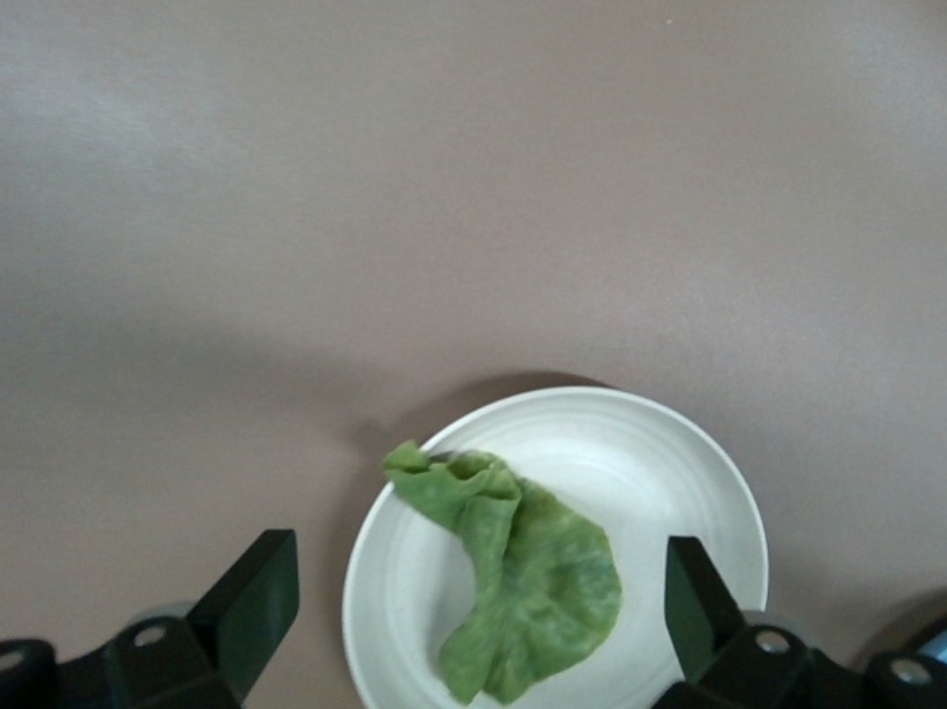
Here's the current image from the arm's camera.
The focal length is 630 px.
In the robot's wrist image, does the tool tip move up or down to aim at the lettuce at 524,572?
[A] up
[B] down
B
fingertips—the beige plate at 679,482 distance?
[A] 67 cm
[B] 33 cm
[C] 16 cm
C
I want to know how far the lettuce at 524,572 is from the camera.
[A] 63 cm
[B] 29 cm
B
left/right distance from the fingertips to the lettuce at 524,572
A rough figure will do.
1 cm to the right
